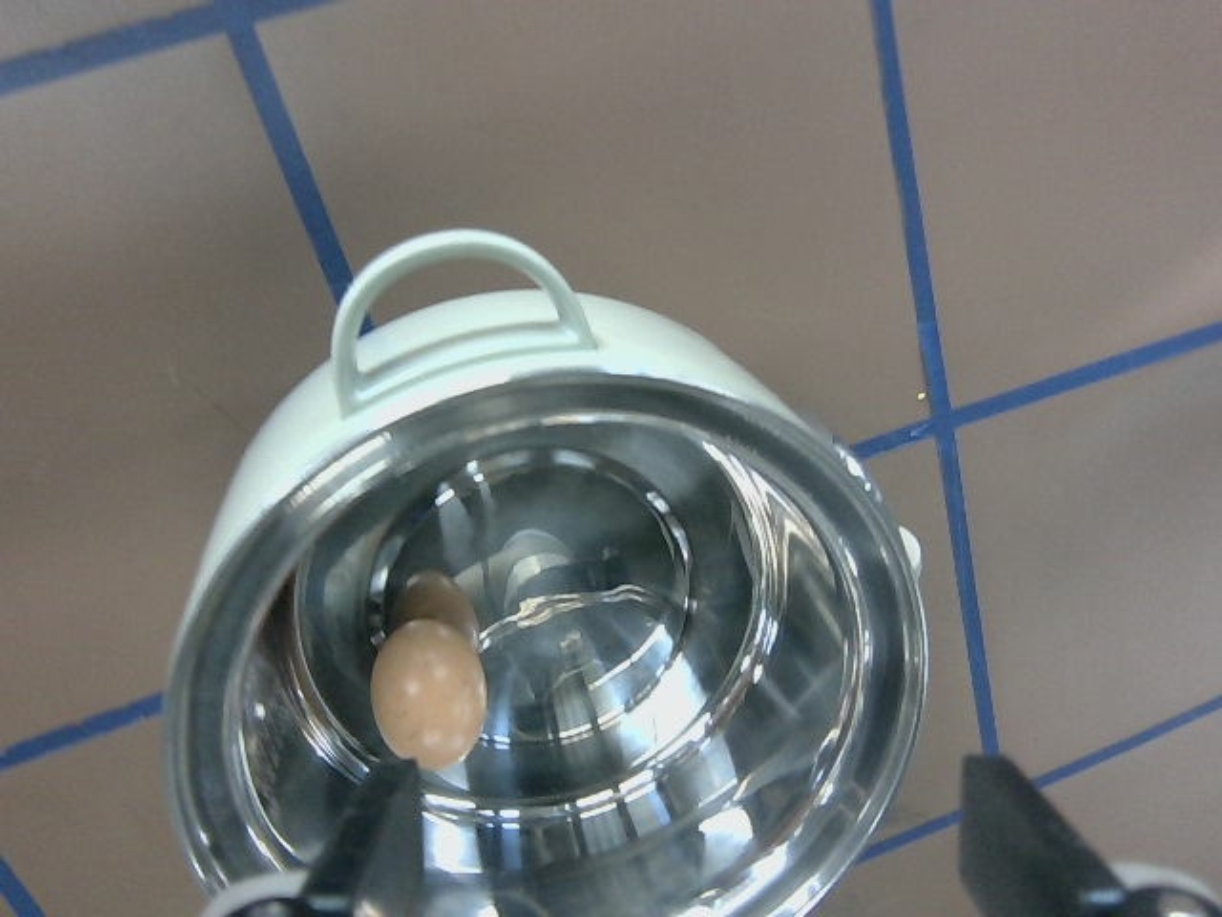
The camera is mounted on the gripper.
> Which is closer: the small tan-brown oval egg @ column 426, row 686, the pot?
The small tan-brown oval egg, by the look of it.
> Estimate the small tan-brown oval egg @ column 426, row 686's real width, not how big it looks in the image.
Roughly 41 mm.
